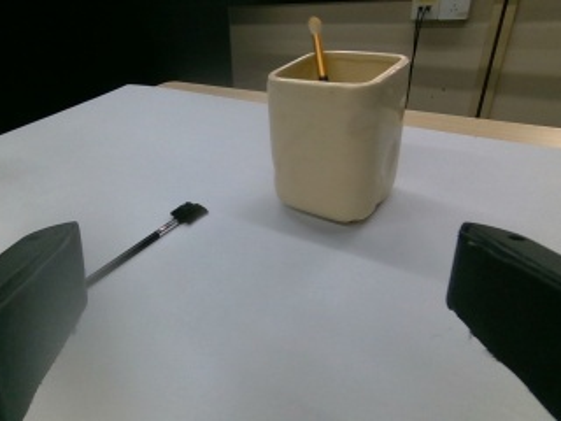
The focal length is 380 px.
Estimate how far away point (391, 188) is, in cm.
33.0
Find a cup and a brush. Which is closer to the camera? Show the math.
Cup: at (337, 132), depth ~ 25.1 cm
Brush: at (149, 235), depth ~ 31.3 cm
Comparison: 25.1 < 31.3
Closer: cup
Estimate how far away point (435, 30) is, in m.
1.297
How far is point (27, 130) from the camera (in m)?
0.580
